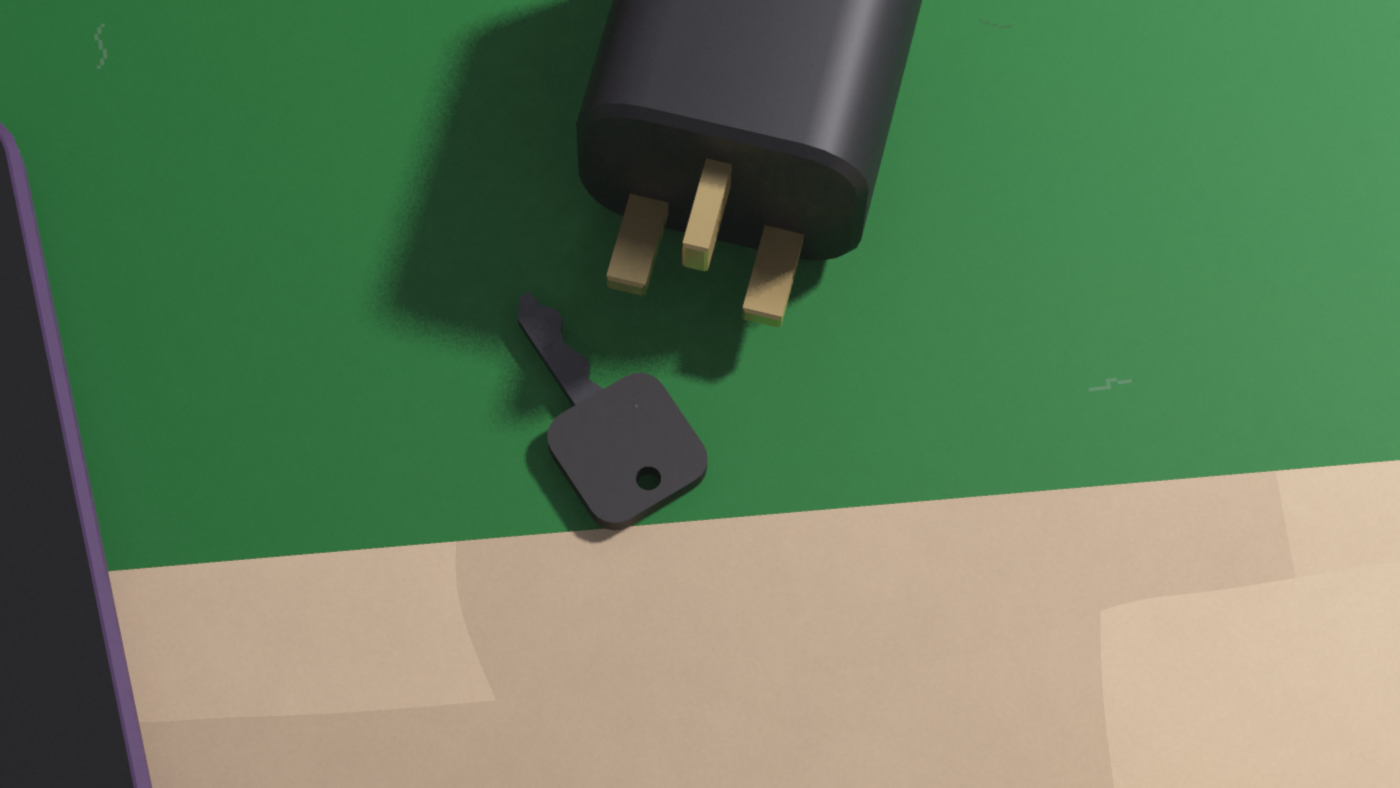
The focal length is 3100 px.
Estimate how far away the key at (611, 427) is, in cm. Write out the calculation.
Actual span ≈ 4.2 cm
Endpoints: (524, 295), (663, 505)
Apparent span = √((663 - 524)² + (505 - 295)²) = 252 px
Depth = focal length × actual span / apparent span = 3100 × 4.2 / 252 = 51.7 cm
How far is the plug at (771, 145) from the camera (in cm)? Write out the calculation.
Actual span ≈ 4.6 cm
Endpoints: (583, 98), (877, 172)
Apparent span = √((877 - 583)² + (172 - 98)²) = 303 px
Depth = focal length × actual span / apparent span = 3100 × 4.6 / 303 = 47.1 cm
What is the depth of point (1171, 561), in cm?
48.3
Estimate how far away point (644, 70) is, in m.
0.469
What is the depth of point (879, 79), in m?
0.474
